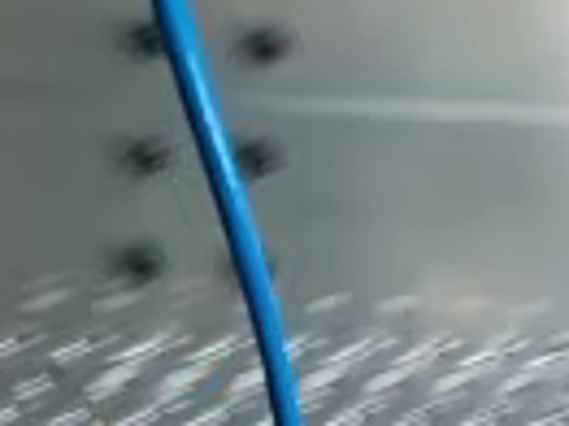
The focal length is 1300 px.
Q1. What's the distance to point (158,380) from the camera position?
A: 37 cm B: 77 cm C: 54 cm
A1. A

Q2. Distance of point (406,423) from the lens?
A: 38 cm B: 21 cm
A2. A

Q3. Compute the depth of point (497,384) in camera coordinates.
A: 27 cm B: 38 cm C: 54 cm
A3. B

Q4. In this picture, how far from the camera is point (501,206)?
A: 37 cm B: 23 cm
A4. A

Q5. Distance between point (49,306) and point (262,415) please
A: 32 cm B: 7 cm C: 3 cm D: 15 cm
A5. B

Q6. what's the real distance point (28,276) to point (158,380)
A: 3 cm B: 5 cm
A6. B

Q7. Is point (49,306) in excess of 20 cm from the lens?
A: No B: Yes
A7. B

